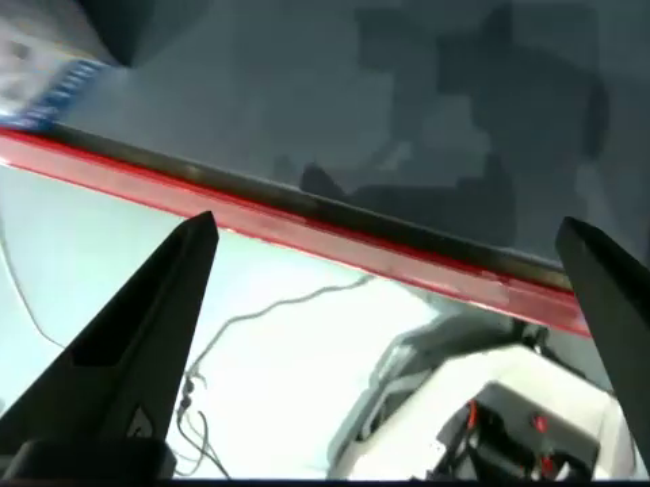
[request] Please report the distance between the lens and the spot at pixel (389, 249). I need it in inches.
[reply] 7.2
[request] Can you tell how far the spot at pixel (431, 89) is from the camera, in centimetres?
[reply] 17.8
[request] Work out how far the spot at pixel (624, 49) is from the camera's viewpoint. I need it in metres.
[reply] 0.166
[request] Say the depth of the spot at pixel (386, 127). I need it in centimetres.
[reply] 18.1
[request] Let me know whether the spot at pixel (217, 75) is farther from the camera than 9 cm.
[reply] yes
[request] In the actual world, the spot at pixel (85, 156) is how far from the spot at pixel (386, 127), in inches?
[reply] 5.2
